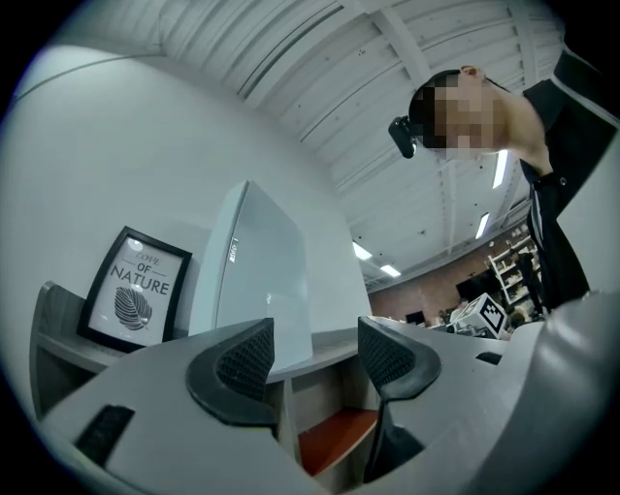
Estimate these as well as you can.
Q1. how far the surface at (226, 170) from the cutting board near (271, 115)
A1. I can't find the cutting board in this picture.

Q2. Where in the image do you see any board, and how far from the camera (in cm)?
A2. (262, 282), 22.0 centimeters

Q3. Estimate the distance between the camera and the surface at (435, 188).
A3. 179.6 centimeters

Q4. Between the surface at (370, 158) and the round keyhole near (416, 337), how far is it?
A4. I can't answer that: there isn't a round keyhole in the photo.

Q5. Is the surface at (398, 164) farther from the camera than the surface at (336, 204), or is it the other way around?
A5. the surface at (398, 164)

